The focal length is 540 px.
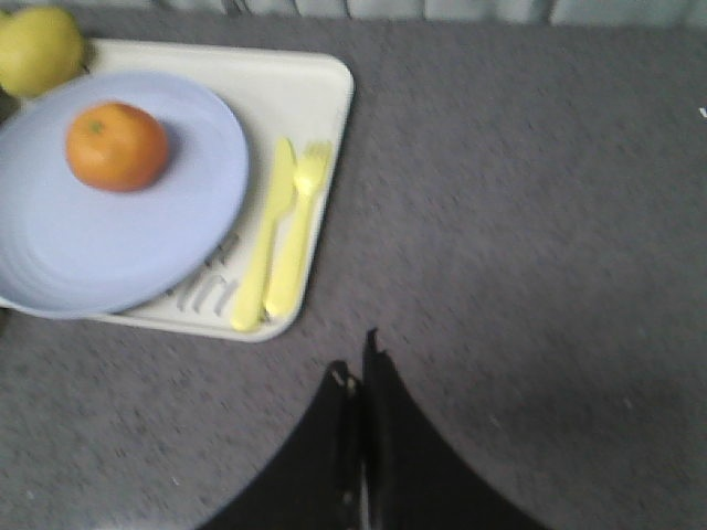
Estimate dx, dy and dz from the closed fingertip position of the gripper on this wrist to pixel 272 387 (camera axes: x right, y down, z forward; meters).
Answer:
(-0.057, 0.062, 0.262)

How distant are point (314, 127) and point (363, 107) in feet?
0.15

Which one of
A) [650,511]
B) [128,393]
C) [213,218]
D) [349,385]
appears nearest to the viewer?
[349,385]

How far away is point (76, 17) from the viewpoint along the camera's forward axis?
1.756ft

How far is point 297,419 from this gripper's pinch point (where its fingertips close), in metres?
0.27

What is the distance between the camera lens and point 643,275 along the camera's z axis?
388 millimetres

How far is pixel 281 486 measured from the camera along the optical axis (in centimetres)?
7.0

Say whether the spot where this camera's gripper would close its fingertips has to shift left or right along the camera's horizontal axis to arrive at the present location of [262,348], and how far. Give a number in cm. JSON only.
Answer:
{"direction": "left", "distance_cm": 6.6}

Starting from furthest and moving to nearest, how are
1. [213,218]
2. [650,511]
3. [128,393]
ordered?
[213,218], [128,393], [650,511]

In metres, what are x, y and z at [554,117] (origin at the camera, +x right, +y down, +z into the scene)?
(0.165, -0.109, 0.444)

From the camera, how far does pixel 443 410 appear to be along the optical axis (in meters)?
0.36

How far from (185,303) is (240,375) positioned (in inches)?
2.74

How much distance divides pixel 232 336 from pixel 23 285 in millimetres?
167

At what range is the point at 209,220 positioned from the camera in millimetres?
430

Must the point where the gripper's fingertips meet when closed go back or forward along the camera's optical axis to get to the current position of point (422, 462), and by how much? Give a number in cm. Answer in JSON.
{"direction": "back", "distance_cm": 4.1}

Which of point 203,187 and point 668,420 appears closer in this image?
point 668,420

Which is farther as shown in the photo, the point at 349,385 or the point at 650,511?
the point at 650,511

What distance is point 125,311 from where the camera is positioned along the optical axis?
0.40 meters

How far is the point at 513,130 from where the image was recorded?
1.449 feet

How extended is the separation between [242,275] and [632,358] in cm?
27.8

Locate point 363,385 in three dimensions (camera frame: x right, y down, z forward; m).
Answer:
(0.003, 0.025, 0.100)

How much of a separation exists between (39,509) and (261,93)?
351 millimetres

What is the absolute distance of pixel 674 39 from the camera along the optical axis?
18.24 inches

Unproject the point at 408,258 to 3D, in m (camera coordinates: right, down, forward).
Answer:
(0.044, 0.005, 0.407)

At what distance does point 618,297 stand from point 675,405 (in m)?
0.08

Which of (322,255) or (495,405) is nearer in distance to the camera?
(495,405)

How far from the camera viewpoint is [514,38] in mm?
478
